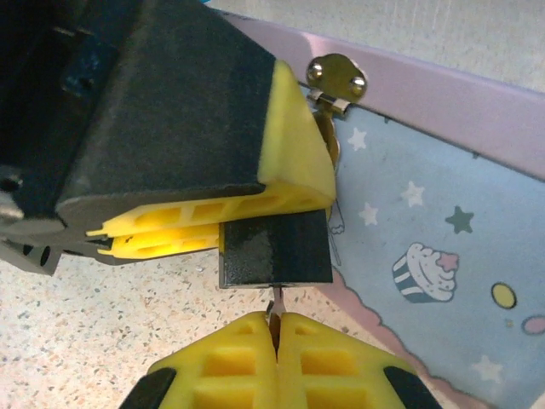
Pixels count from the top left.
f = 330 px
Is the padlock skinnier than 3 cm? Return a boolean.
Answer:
True
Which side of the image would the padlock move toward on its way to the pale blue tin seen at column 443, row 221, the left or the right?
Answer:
Right.
